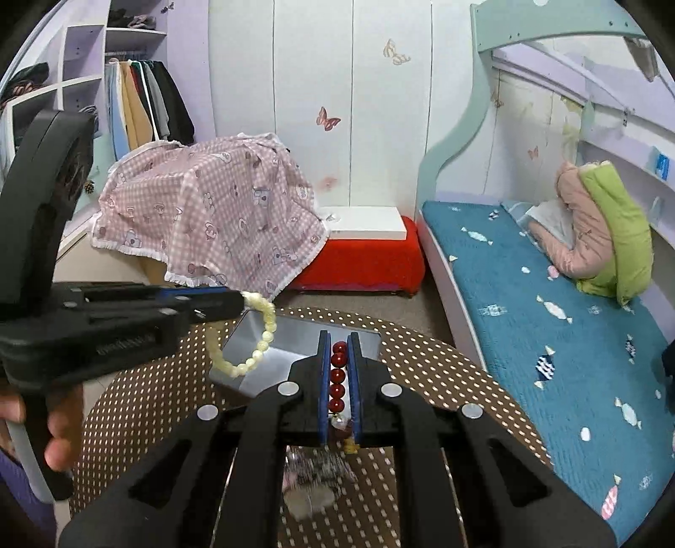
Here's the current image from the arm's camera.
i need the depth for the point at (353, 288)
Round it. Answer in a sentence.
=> The point at (353, 288) appears at a camera distance of 53 inches.
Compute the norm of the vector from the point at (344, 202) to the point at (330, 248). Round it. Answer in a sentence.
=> In the real scene, the point at (344, 202) and the point at (330, 248) are separated by 15 inches, point to point.
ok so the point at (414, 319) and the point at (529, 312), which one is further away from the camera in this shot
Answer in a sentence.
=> When the point at (414, 319) and the point at (529, 312) are compared by camera distance, the farther is the point at (414, 319).
